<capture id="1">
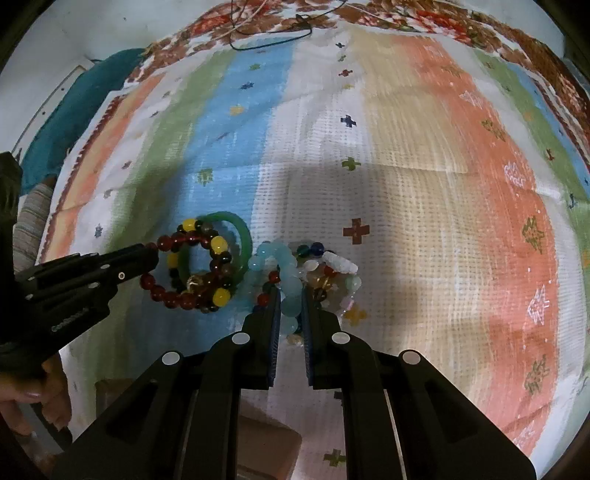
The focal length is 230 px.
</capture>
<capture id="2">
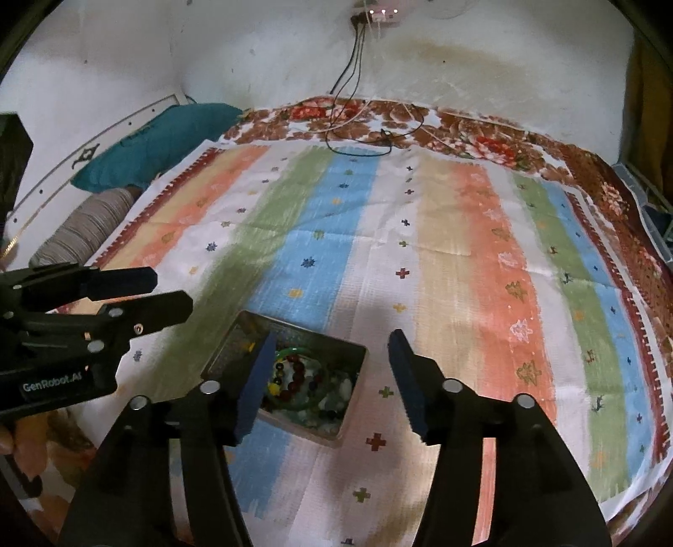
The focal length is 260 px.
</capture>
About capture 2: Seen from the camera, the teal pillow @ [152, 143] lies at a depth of 62 cm.
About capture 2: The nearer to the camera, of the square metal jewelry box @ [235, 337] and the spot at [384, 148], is the square metal jewelry box @ [235, 337].
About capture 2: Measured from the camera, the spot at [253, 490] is 17 cm away.
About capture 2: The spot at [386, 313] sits 32 cm from the camera.
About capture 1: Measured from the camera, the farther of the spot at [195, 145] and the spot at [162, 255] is the spot at [195, 145].
